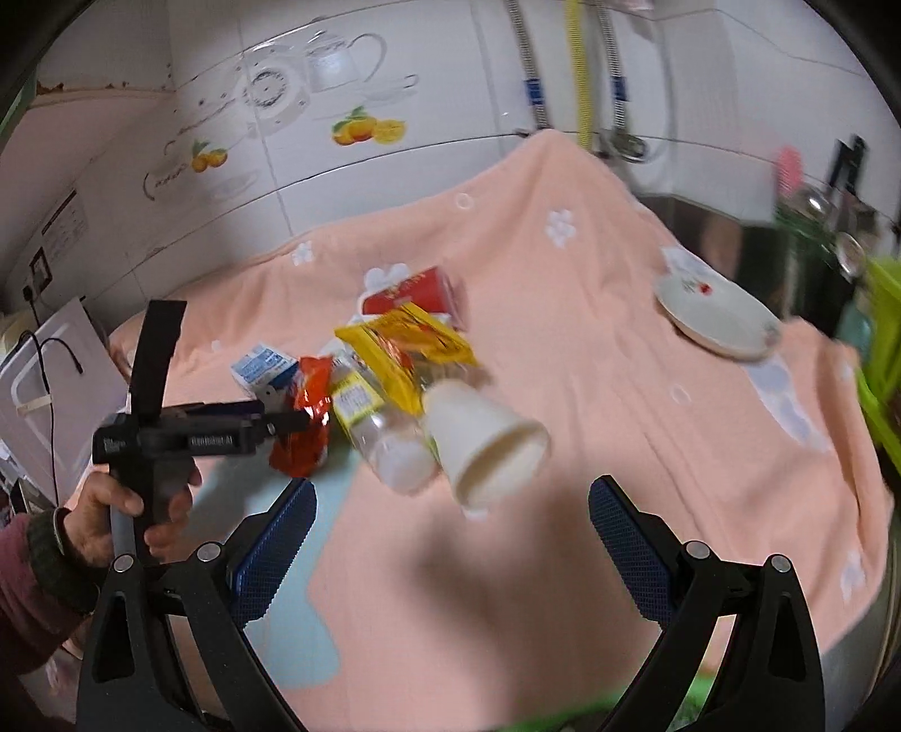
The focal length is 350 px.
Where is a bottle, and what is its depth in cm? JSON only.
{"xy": [389, 438], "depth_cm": 24.2}
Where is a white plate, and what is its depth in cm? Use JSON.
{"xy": [727, 321], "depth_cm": 32.7}
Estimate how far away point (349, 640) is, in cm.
17.2
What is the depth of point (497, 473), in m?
0.256
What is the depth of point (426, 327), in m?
0.271
